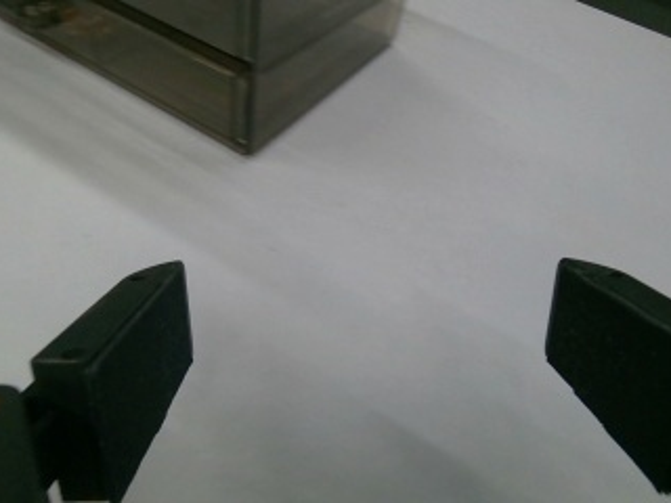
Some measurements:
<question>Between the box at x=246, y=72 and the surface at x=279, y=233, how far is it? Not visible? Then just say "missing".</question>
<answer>5.5 centimeters</answer>
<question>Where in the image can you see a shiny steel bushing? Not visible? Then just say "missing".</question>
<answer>missing</answer>
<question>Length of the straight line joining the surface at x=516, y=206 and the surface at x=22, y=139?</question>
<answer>19.4 centimeters</answer>
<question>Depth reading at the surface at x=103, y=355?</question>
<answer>6.2 centimeters</answer>
